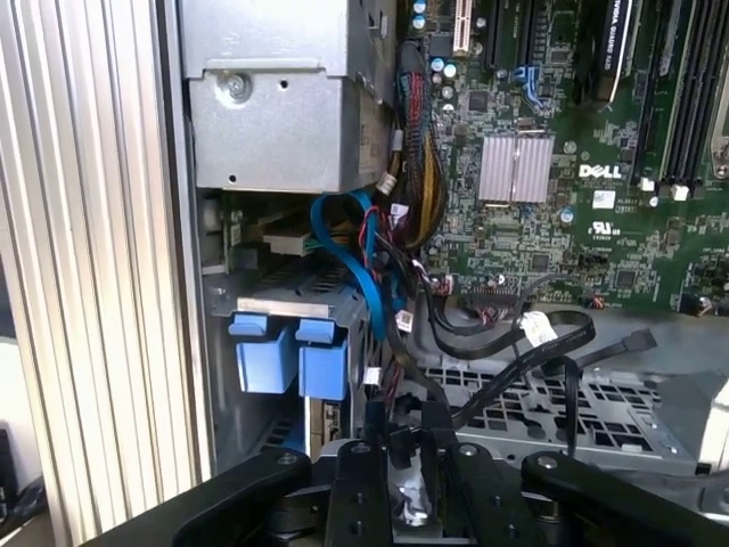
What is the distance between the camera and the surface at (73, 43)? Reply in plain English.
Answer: I'd estimate 35.3 cm.
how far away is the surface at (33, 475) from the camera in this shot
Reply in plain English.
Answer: Roughly 62.4 cm.
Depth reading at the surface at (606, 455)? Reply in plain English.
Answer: 25.5 cm, roughly.
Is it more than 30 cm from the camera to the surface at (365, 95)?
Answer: no
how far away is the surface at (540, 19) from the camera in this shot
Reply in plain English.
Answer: It's about 27.2 cm away.
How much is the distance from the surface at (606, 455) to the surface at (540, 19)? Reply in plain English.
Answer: 26.2 cm or so.
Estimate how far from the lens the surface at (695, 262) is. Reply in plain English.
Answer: The camera is 29.7 cm from the surface at (695, 262).
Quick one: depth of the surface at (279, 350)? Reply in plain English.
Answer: 21.3 cm from the camera.
